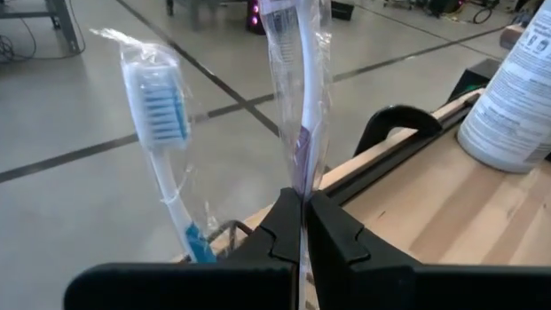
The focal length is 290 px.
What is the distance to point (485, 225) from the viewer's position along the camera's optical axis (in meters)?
0.309

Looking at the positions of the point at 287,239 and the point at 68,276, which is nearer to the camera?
the point at 287,239

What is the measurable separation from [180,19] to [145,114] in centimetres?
356.6

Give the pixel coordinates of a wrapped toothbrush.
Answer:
[296, 80]

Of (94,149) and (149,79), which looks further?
(94,149)

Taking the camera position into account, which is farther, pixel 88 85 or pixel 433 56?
pixel 433 56

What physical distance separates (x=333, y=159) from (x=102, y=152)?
127.4 cm

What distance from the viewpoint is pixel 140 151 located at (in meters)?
1.553

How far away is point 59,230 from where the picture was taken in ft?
3.774

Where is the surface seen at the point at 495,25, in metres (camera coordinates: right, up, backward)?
(3.683, 2.167, -4.784)

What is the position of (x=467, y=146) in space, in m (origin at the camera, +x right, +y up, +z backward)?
(0.274, 0.013, -0.408)

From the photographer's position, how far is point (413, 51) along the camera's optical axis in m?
3.423

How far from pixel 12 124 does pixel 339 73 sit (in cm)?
240.2

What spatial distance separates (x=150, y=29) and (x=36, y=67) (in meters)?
1.117

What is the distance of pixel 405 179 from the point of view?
34.8cm

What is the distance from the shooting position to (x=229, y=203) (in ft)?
4.442

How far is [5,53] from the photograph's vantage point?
6.650ft

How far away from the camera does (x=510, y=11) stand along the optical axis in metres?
5.024
